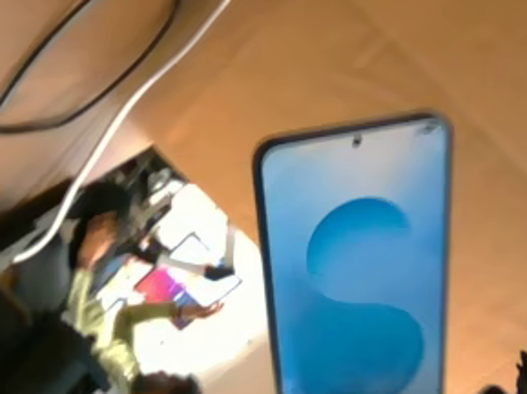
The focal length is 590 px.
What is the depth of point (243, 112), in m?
1.013
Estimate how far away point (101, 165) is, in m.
0.796
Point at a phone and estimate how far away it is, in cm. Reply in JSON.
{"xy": [352, 179], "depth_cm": 22.4}
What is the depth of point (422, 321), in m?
0.250
